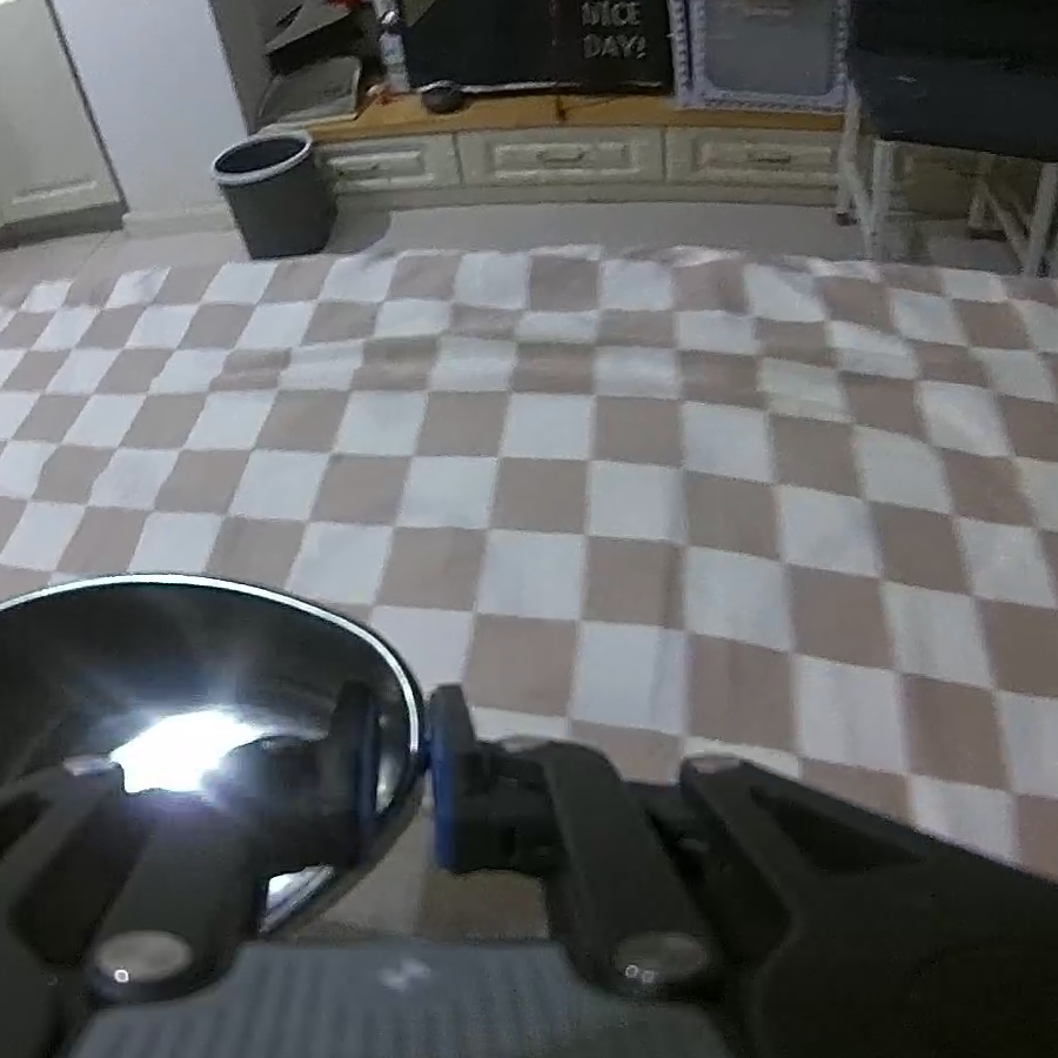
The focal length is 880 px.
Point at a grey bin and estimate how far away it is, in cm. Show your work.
Position in the image: (275, 192)
Endpoints: (231, 212), (324, 180)
Size in pixels = sqrt((324 - 231)^2 + (212 - 180)^2) = 98 px
Actual size: about 22.6 cm
Distance from the camera = focal length * actual size / size in pixels = 880 * 22.6 / 98 = 202.9 cm
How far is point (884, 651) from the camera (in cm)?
27.3
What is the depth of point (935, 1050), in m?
0.039
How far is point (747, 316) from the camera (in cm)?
40.4
